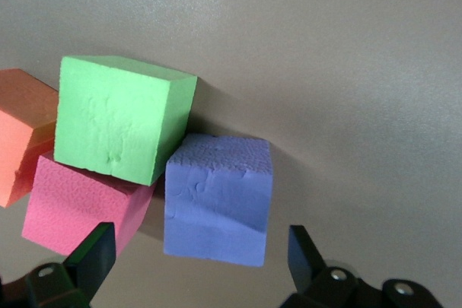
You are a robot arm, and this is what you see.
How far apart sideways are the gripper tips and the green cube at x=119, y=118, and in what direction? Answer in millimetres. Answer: Left 43 mm.
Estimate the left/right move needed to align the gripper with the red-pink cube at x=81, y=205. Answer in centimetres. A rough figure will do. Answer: Left 7 cm.
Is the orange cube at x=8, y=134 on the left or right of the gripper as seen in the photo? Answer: Left.
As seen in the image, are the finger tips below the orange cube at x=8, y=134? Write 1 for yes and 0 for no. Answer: 1.
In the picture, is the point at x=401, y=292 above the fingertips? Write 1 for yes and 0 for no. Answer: 0.
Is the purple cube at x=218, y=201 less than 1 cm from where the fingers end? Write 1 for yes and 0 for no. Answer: 0
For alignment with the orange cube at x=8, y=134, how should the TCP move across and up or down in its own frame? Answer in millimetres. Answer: Left 112 mm, up 58 mm.
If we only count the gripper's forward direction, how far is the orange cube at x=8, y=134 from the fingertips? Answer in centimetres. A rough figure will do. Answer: 1 cm.
